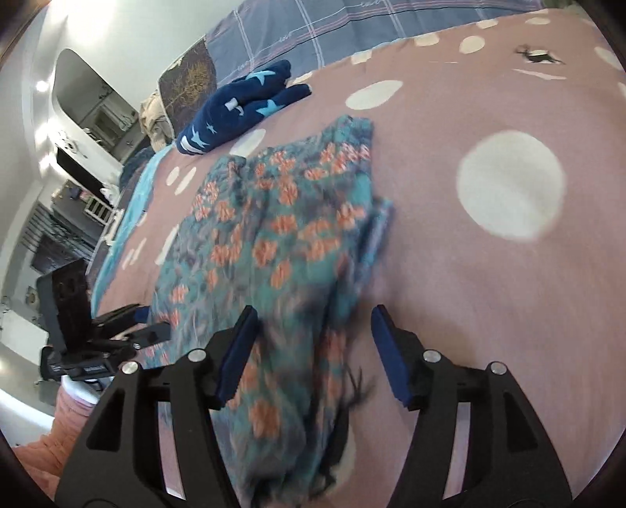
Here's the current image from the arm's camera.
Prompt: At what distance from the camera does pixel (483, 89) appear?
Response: 5.2 inches

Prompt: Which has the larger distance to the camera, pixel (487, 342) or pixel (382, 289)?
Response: Pixel (382, 289)

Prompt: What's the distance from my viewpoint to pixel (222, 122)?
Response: 13.2 inches

